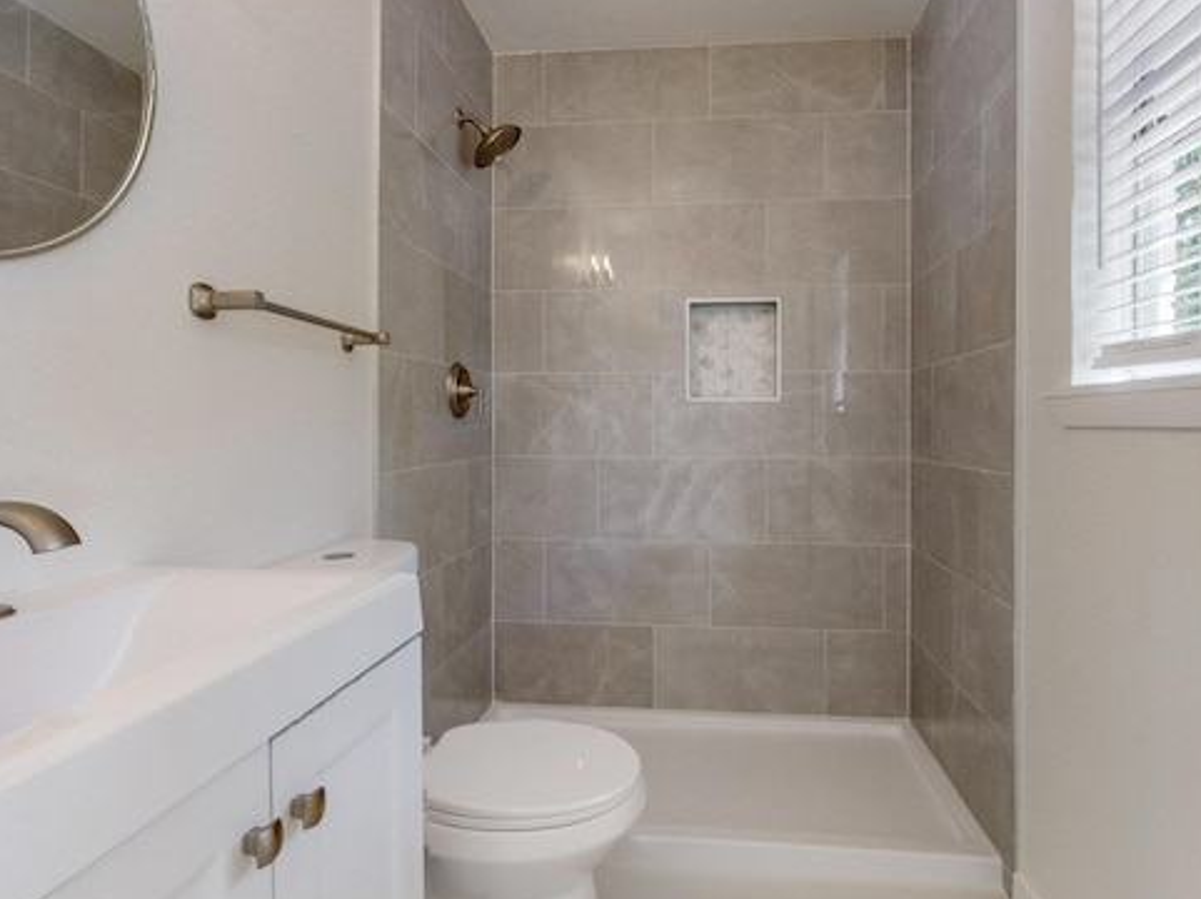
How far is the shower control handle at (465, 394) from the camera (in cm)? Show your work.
Endpoints: (458, 361), (463, 418)
Actual size ≈ 16.6 cm
Size in pixels = √((463 − 458)² + (418 − 361)²) = 57 px
Focal length ≈ 760 px
Depth = focal length × actual size / size in pixels = 760 × 16.6 / 57 = 221.3 cm
